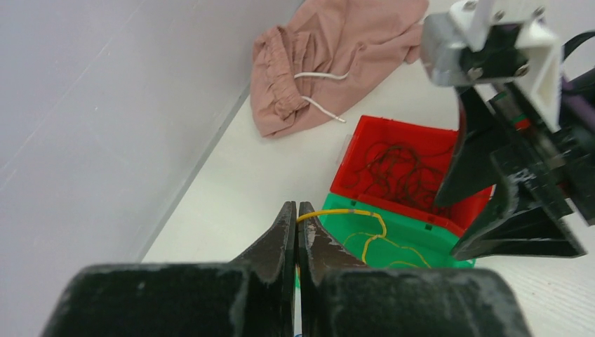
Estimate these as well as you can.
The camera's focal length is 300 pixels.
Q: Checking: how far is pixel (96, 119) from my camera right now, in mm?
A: around 420 mm
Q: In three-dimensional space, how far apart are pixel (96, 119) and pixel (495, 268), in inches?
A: around 21.8 in
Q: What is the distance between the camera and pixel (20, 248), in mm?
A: around 393 mm
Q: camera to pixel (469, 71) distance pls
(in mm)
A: around 136 mm
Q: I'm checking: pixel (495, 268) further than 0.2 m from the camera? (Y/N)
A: Y
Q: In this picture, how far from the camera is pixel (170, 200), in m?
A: around 0.563 m
